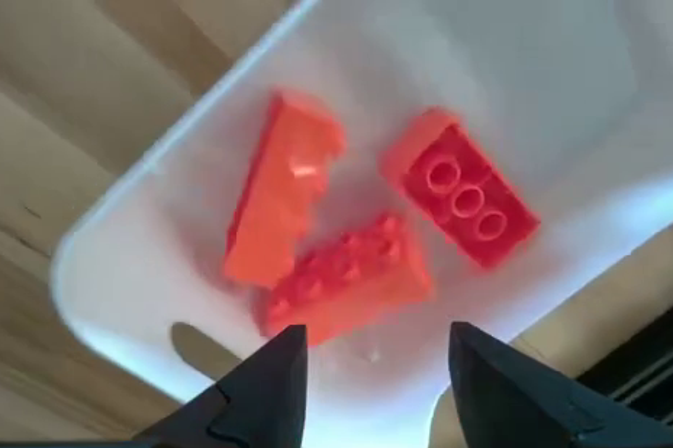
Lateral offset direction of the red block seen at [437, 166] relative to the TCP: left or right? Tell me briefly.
Right, I think.
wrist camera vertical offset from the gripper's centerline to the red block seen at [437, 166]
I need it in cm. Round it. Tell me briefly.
Looks like 3 centimeters up.
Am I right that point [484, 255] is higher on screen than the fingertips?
Yes.
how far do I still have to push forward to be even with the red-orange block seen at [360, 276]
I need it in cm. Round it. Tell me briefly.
7 centimeters along the approach axis.
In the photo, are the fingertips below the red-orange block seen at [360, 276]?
Yes.
